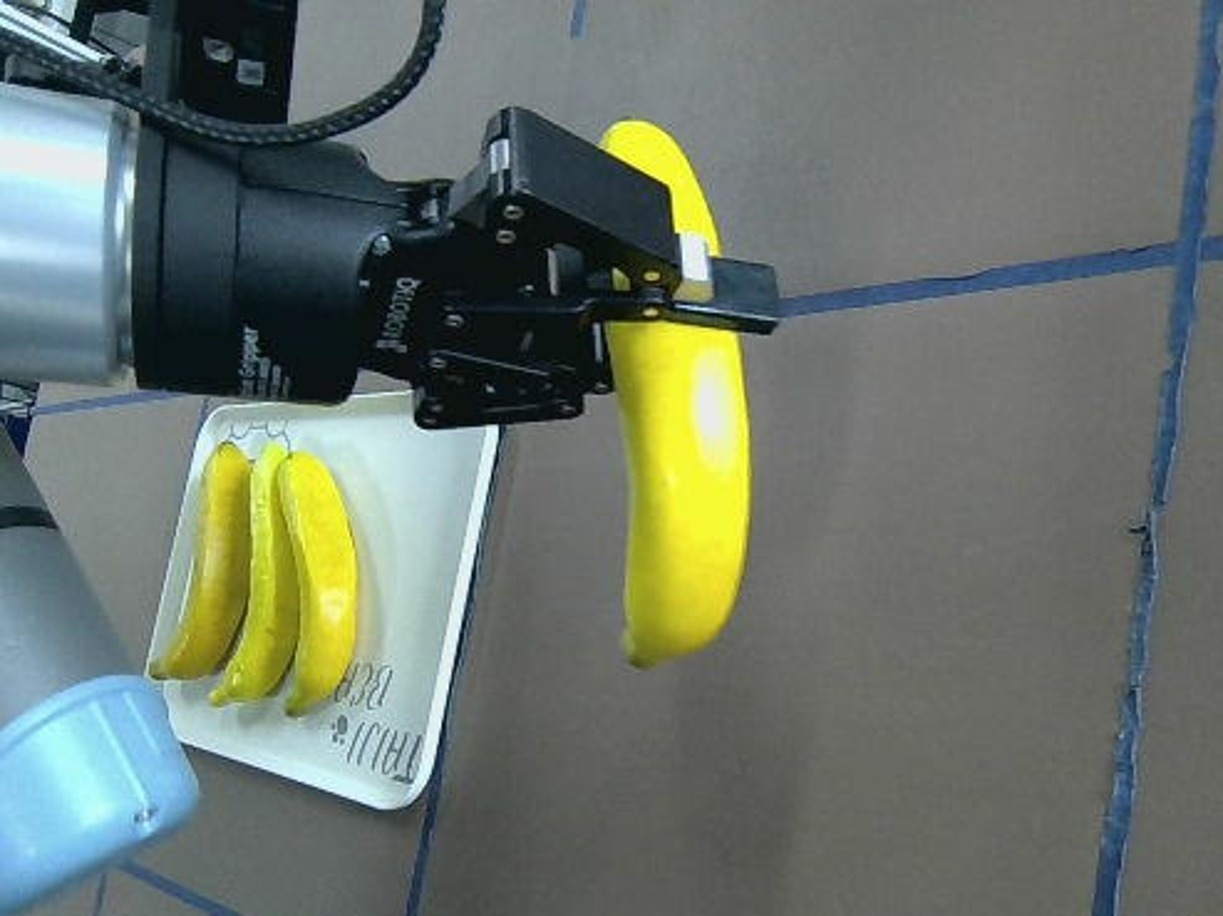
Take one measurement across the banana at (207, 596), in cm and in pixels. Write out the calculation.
Actual size ≈ 17.1 cm
Edge pixels: (185, 679), (246, 461)
Apparent size = sqrt((246 - 185)^2 + (679 - 461)^2) = 226 px
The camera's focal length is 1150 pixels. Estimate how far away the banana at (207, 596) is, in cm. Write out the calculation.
Depth = focal length * actual size / apparent size = 1150 * 17.1 / 226 = 87.0 cm
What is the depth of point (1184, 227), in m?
0.451
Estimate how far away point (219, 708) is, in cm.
86.1
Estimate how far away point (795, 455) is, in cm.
55.4
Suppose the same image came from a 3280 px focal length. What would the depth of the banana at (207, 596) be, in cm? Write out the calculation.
Depth = focal length * actual size / apparent size = 3280 * 17.1 / 226 = 248.2 cm
